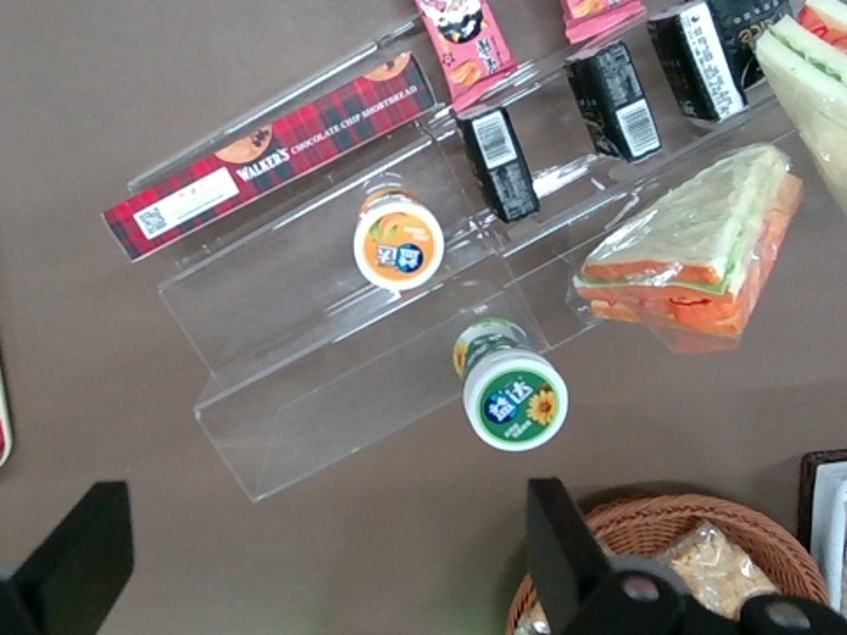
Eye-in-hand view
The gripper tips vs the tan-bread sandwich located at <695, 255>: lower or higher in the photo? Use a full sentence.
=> The gripper tips are lower in the photo.
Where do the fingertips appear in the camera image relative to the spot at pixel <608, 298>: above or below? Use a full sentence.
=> In the camera image, the fingertips are below the spot at pixel <608, 298>.
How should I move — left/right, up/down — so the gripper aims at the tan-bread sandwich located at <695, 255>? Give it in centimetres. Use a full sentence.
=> The alignment correction needed for the tan-bread sandwich located at <695, 255> in the end effector's frame is 16.7 cm to the right and 2.9 cm up.
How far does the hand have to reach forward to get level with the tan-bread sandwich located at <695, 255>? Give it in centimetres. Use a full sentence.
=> The tan-bread sandwich located at <695, 255> lies ahead of the gripper tips, along the gripper axis, by 18.7 cm.
